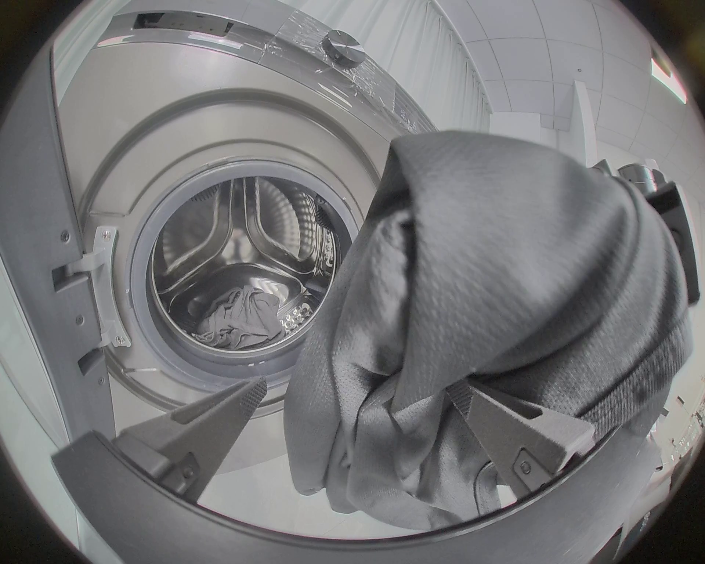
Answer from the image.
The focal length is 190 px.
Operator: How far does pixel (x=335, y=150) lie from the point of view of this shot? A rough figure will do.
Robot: 21 cm.
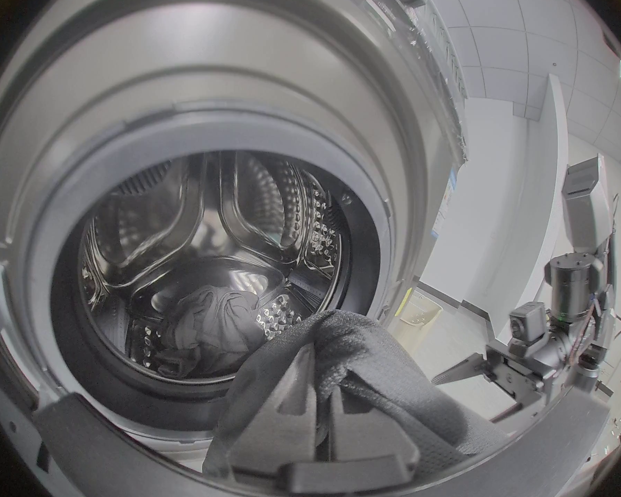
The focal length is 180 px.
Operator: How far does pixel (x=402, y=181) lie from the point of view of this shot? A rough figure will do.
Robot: 15 cm.
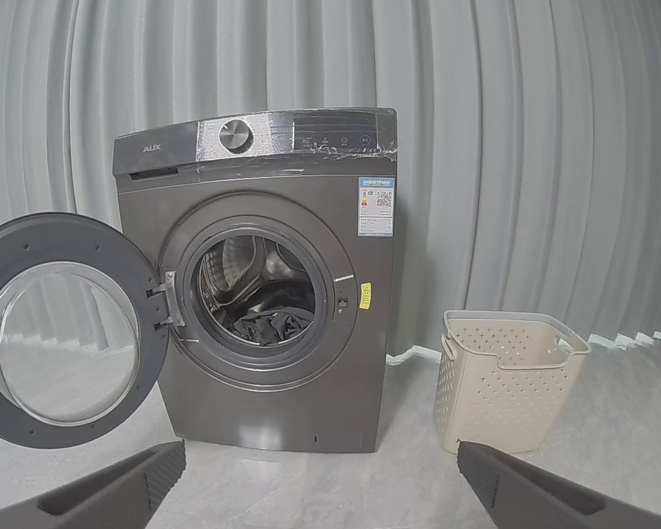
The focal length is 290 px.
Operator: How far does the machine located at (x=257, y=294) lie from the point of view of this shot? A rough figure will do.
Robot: 89 cm.
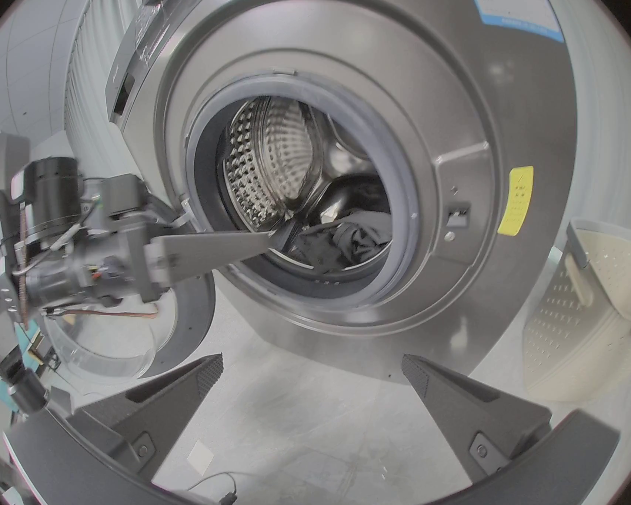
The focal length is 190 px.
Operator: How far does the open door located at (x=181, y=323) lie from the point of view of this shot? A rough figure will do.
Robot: 33 cm.
